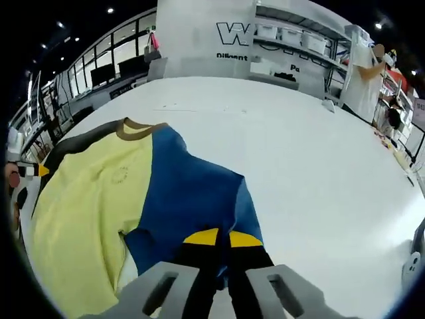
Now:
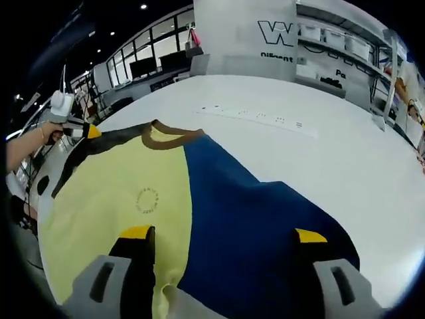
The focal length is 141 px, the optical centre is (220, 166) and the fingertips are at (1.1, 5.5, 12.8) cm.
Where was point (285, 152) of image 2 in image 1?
[231, 131]
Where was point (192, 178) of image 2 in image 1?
[154, 157]
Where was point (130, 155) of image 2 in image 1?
[107, 147]
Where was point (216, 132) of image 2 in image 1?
[177, 124]
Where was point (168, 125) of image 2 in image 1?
[136, 122]
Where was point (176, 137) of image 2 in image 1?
[145, 129]
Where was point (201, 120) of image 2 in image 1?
[164, 116]
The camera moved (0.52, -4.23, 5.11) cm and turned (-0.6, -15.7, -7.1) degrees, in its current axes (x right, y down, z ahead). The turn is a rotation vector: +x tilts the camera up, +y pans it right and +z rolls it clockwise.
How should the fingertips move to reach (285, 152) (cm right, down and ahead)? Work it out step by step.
Same point in image 1: (231, 131)
Lens distortion: small
Without the rotation = (231, 131) rotated by (0.6, 15.7, 7.1) degrees = (277, 131)
Shift in y = 131 − 152 = -21 px
Pixels from centre = 131 − 166 = -35 px
Depth = (focal length × move down − pixels from centre × move ahead) ÷ shift = (141 × (-4.23) − (-35) × 5.11) ÷ (-21) = (-596.43 − (-178.85)) ÷ (-21) = -417.58 ÷ (-21) = 19.9 cm
Right of the camera ≈ 9.9 cm
Down from the camera ≈ -2.2 cm
Offset = (right, down, depth) − fingertips = (9.9, -2.2, 19.9) − (1.1, 5.5, 12.8) = (8.8, -7.7, 7.1) cm
Would closing now pinch that exact spot? no
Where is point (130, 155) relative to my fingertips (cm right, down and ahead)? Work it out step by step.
Same point in image 1: (107, 147)
Lens distortion: too large to triangulate
Depth by eye ≈ 20.9 cm
Right of the camera ≈ -15.9 cm
Down from the camera ≈ -1.9 cm
Offset = (right, down, depth) − fingertips = (-15.9, -1.9, 20.9) − (1.1, 5.5, 12.8) = (-17.0, -7.4, 8.1) cm
Would closing now pinch that exact spot? no
